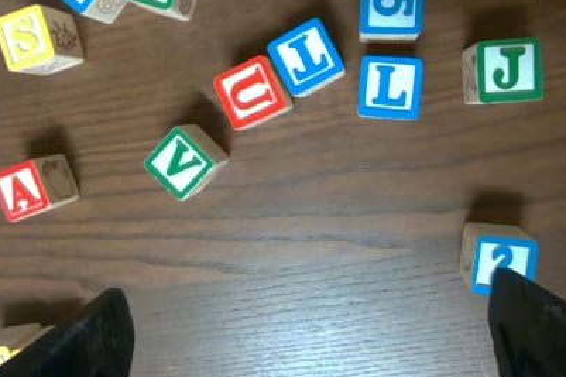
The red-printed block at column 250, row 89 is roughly 3.2 centimetres across.
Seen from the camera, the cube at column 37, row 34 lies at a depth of 24.8 centimetres.
